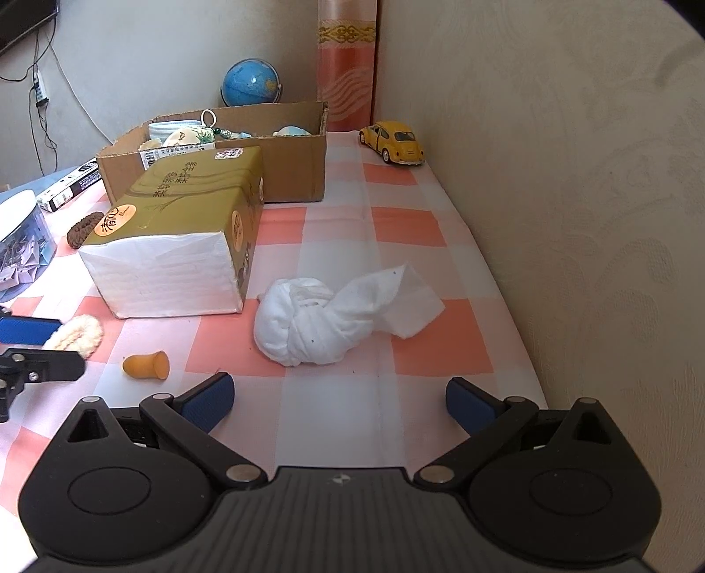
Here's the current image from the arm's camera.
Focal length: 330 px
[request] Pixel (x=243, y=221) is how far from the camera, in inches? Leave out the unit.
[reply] 7.4
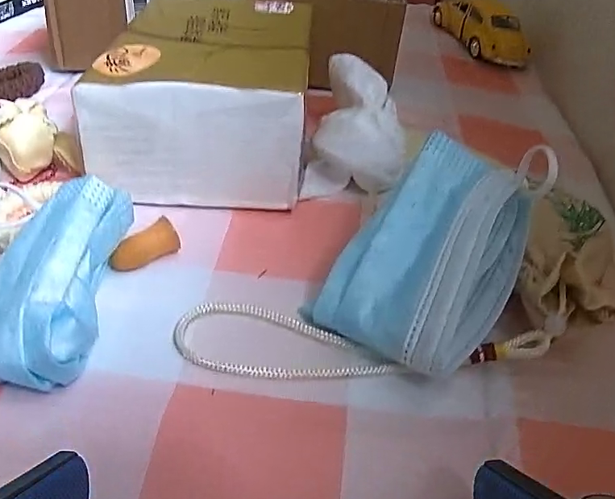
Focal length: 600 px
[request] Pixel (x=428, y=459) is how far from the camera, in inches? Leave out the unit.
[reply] 6.7
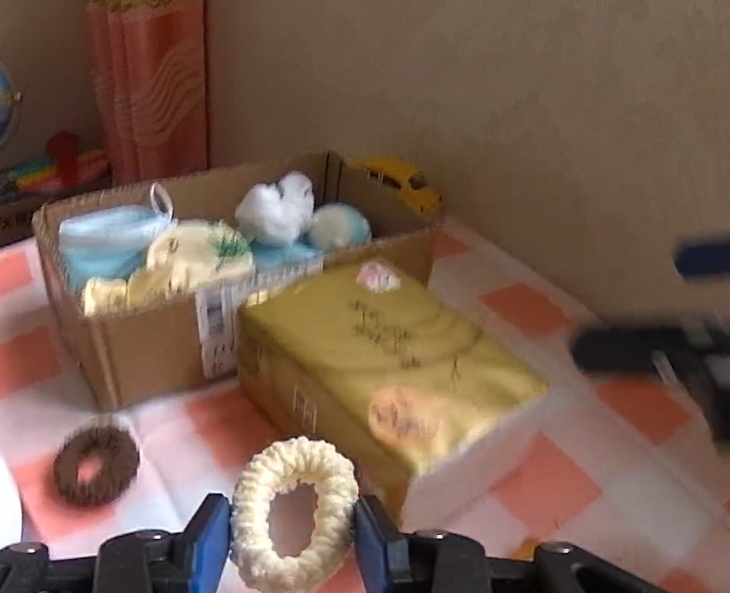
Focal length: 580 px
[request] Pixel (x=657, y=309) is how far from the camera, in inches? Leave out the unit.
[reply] 15.3
